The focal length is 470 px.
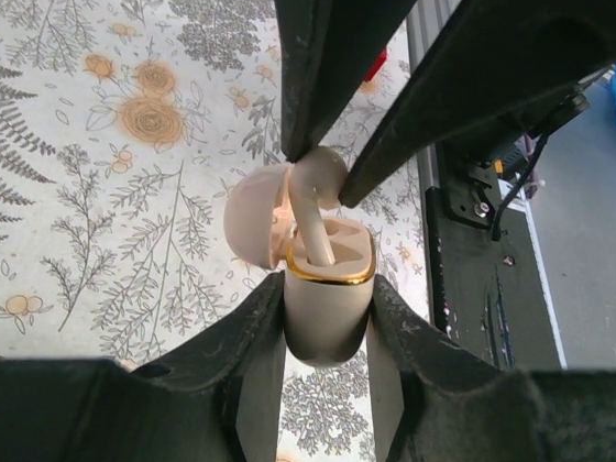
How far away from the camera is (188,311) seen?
291 mm

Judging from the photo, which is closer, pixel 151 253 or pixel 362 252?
pixel 362 252

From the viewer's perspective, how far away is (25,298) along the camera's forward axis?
25.8cm

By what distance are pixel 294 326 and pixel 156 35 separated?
1.126 ft

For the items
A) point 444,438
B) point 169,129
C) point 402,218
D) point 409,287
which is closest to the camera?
point 444,438

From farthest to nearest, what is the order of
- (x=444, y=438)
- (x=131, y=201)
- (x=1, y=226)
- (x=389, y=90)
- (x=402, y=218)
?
(x=389, y=90) → (x=402, y=218) → (x=131, y=201) → (x=1, y=226) → (x=444, y=438)

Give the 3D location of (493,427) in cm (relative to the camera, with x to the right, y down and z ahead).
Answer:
(1.6, 1.7, 4.0)

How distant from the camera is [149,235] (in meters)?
0.303

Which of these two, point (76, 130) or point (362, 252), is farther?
point (76, 130)

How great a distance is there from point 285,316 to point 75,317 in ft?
0.625

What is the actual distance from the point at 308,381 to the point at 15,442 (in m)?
0.283

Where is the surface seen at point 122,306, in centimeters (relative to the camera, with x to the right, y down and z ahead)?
(-10.6, 4.3, 27.7)

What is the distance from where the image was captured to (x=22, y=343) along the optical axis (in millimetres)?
248

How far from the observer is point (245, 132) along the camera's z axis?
37.5cm

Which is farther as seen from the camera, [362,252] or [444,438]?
[362,252]

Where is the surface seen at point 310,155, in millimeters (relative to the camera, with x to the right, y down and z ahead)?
(1, -18, 114)

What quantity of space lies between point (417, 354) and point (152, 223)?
0.841 ft

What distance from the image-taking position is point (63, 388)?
0.034m

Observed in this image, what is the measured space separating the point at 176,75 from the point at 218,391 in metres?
0.355

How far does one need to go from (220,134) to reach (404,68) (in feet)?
0.827

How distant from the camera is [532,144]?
21.16 inches

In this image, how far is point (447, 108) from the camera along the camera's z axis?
0.245 feet

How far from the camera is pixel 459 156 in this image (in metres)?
0.463
